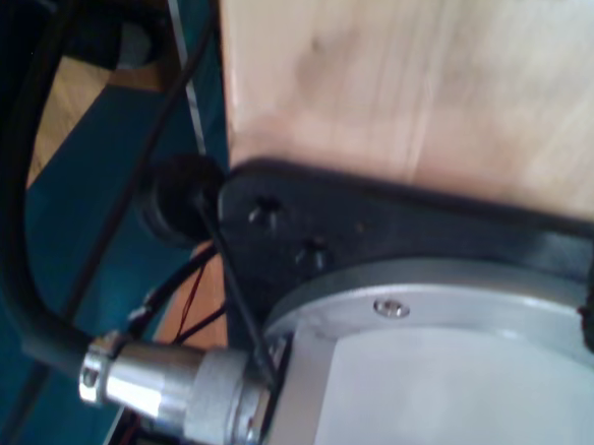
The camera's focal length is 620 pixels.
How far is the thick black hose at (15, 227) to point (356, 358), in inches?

about 4.8in

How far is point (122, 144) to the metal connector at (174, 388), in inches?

about 42.1in

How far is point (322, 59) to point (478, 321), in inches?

about 2.7in

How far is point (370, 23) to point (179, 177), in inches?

about 2.6in

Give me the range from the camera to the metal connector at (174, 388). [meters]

about 0.159m

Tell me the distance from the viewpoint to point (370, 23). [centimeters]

about 11.5cm

